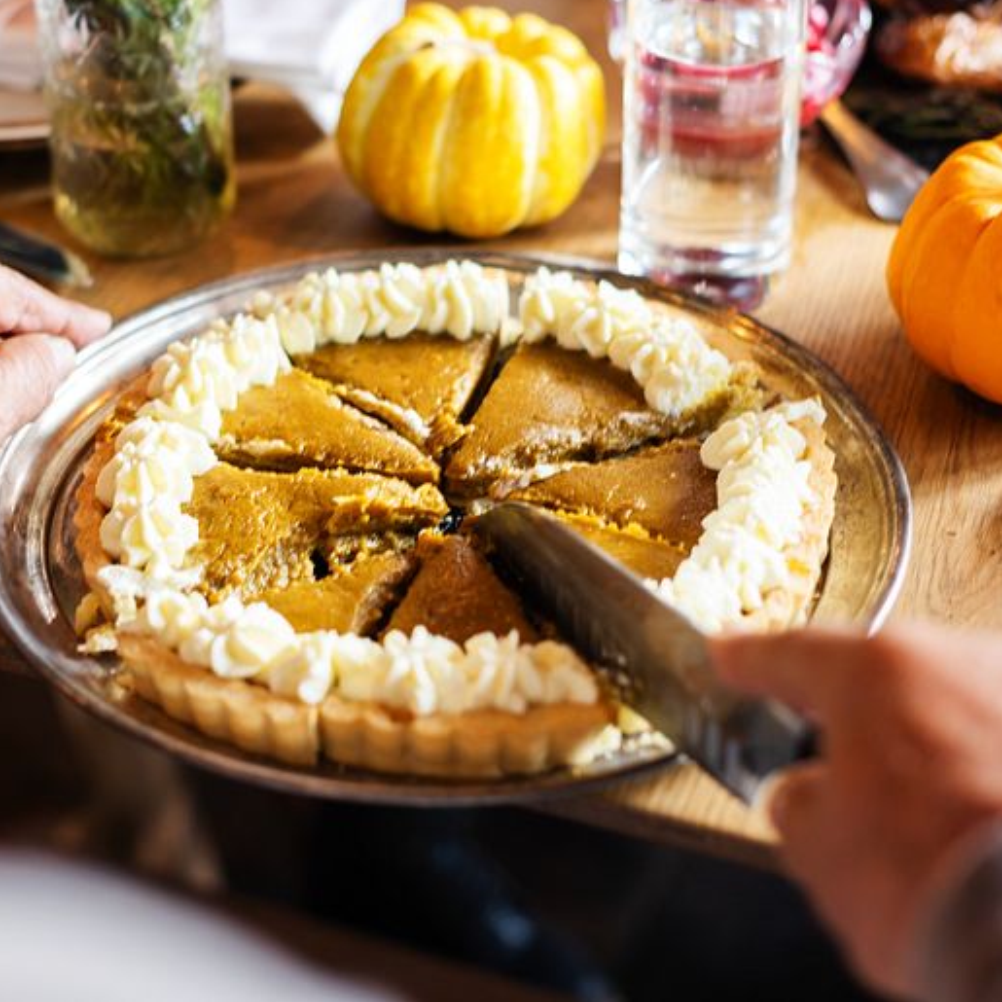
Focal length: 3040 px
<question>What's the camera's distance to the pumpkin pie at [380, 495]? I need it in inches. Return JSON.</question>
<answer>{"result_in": 40.0}</answer>
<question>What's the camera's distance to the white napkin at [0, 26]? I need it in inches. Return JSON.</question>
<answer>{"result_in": 49.3}</answer>
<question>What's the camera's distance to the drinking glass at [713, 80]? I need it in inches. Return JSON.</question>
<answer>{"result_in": 44.1}</answer>
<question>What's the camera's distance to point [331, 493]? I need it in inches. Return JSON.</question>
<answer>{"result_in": 40.1}</answer>
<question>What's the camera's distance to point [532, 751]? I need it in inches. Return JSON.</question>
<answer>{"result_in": 35.9}</answer>
